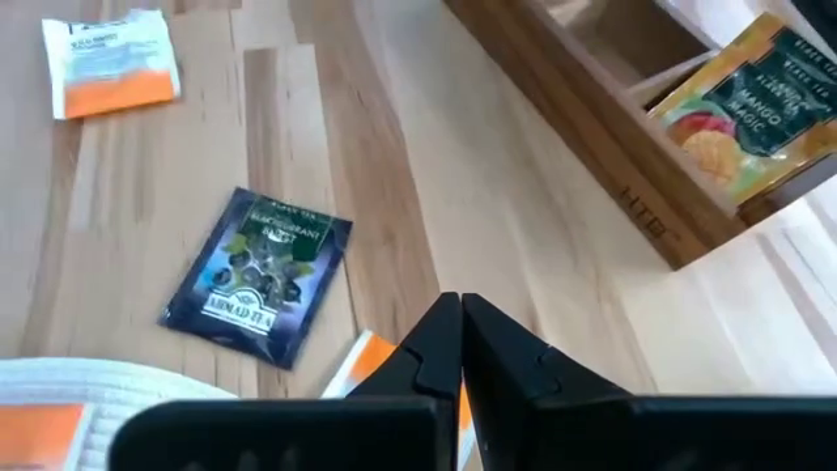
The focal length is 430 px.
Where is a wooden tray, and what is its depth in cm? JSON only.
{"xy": [594, 90], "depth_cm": 21.3}
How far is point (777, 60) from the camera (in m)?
0.20
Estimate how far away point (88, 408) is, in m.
0.17
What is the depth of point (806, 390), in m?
0.20
